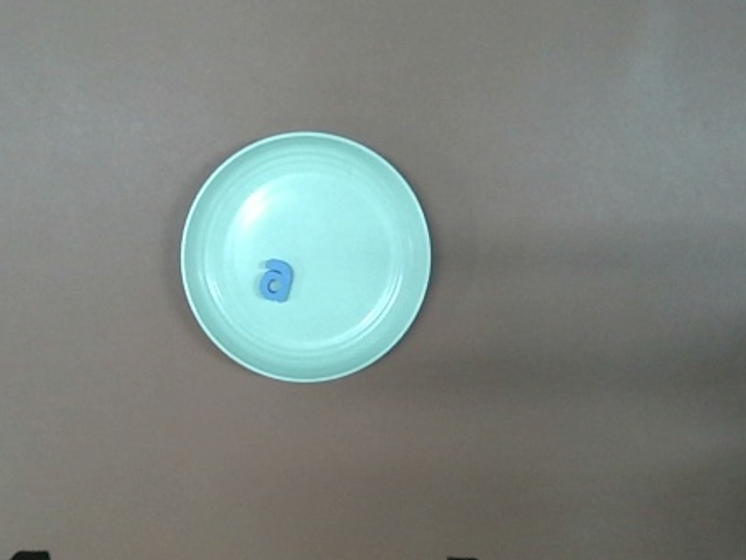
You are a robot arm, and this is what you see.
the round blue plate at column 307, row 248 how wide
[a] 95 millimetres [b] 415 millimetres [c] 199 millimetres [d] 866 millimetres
[c]
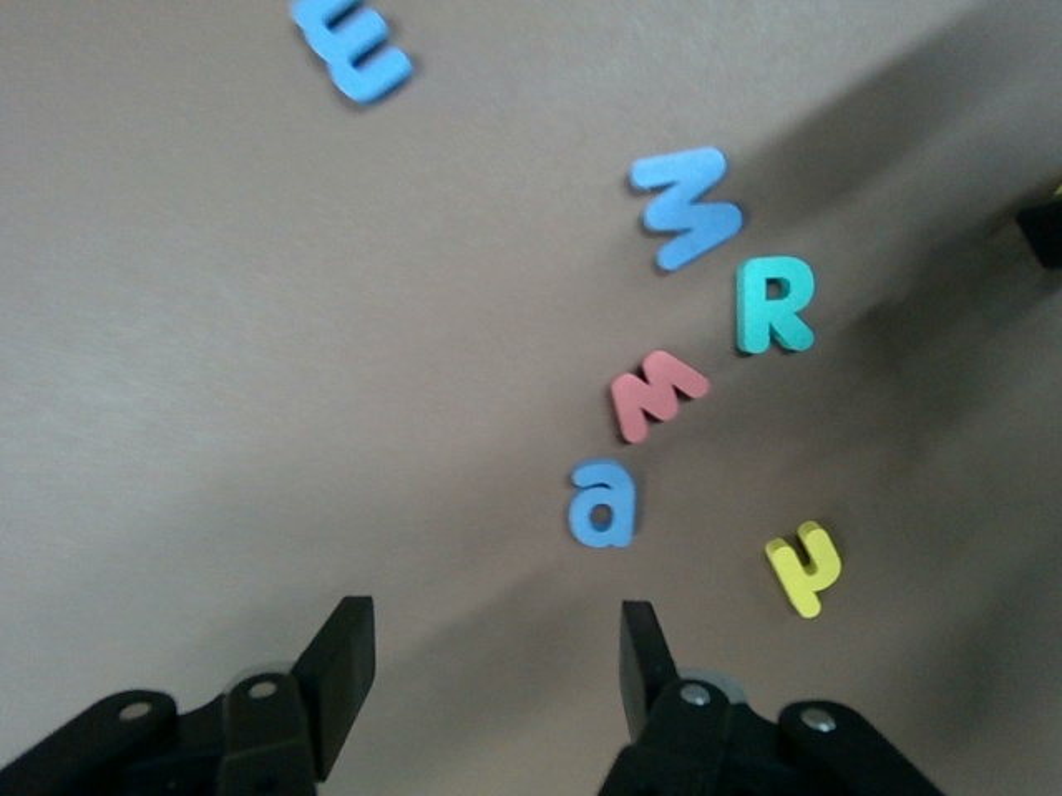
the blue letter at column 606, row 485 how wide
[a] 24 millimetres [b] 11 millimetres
[a]
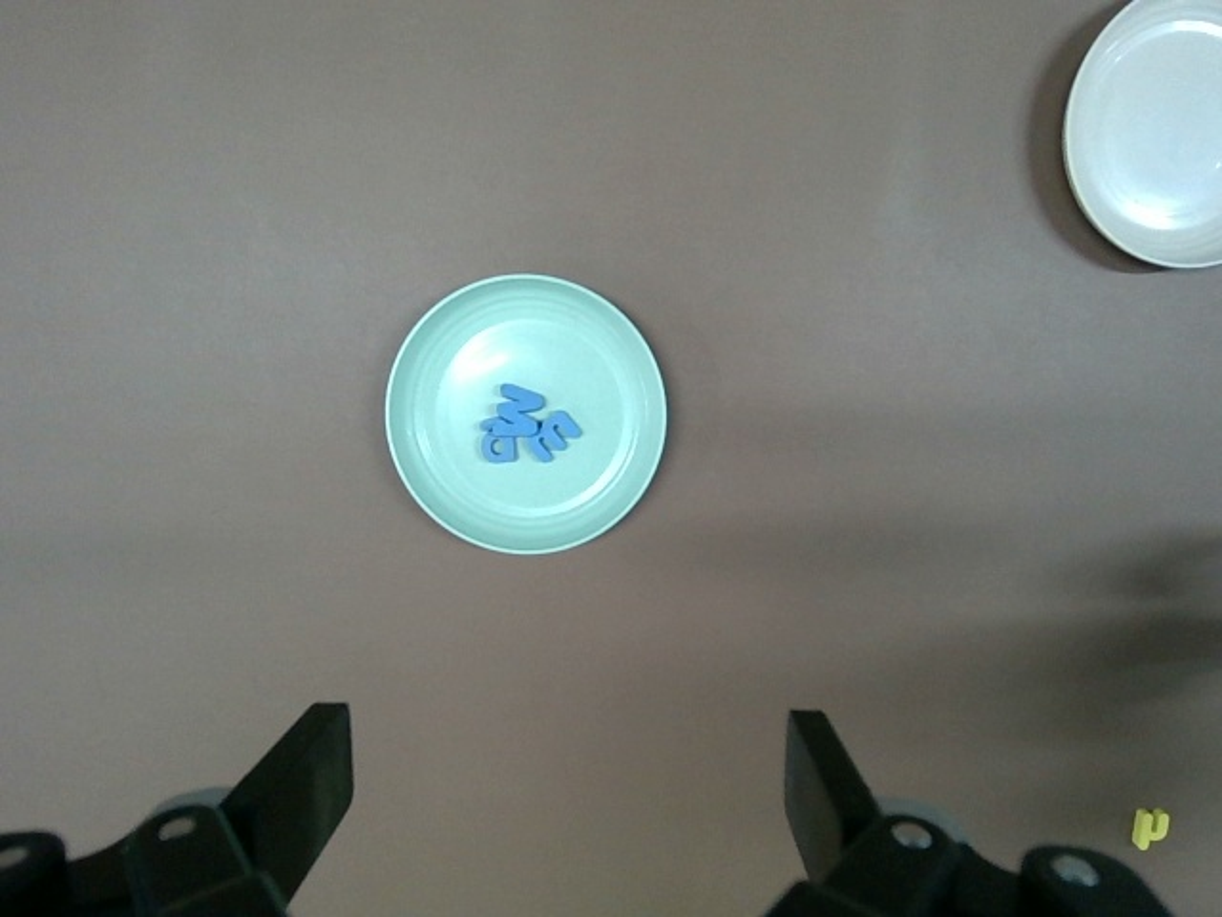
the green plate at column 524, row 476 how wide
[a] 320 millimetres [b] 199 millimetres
[b]
